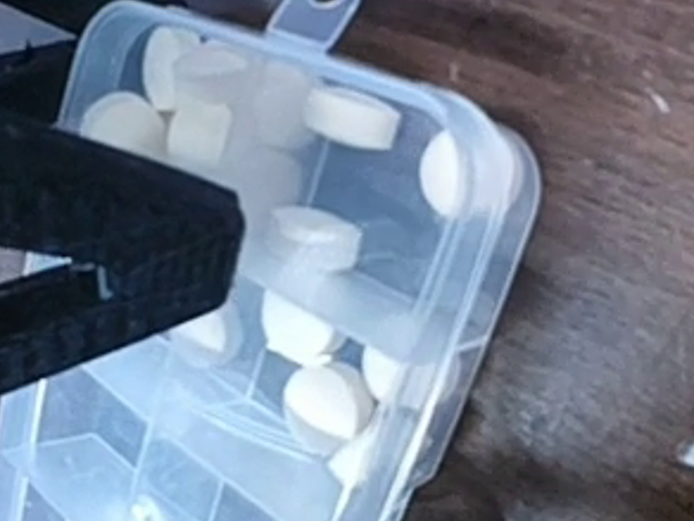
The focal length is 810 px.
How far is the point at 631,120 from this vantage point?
0.09 m

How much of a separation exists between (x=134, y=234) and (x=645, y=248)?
0.06 meters

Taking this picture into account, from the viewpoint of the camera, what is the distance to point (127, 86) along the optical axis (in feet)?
0.36

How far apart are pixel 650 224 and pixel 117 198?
0.06 meters

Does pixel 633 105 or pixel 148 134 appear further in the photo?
pixel 148 134

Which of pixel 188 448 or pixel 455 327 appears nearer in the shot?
pixel 455 327

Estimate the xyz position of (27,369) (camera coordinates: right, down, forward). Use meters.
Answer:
(-0.036, 0.013, 0.086)

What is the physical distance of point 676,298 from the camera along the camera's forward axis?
8.4cm

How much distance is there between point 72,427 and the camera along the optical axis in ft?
0.40

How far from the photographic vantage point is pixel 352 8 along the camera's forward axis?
10.6cm

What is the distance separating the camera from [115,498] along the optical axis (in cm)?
11.8

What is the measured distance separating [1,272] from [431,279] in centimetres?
11.1

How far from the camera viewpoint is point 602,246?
8.9 centimetres

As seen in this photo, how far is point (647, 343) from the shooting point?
0.09m

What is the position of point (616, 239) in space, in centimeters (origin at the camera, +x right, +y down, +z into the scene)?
(3.0, -0.2, 8.8)

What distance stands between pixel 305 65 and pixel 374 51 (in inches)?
0.66

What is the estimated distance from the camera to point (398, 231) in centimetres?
9.2

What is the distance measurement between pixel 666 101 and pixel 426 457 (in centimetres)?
5.1

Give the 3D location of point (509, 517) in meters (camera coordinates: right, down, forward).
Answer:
(0.020, 0.032, 0.096)

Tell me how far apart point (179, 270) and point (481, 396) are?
40 millimetres

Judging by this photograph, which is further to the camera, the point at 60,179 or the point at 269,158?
the point at 269,158
